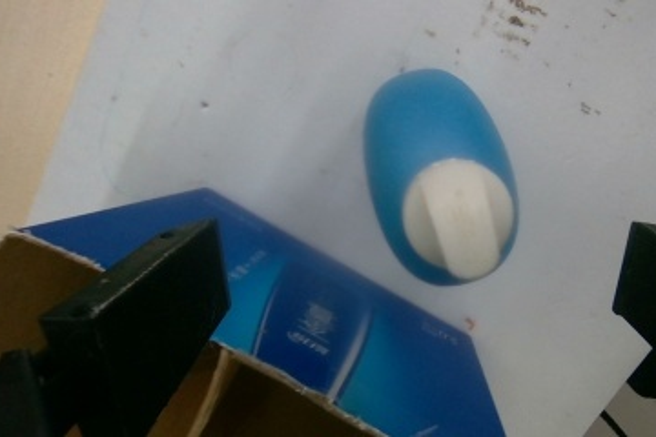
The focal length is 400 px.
To fit around the white cap seen at (456, 206), the fingers should spread 0.032 metres.
distance from the blue bottle seen at (441, 182) to the white cap seen at (456, 206) is roughly 0.009 metres
The camera sees the white cap seen at (456, 206) at a depth of 0.110 metres.
Of the blue bottle seen at (441, 182) and the box seen at (381, 363), the camera is closer to the blue bottle.
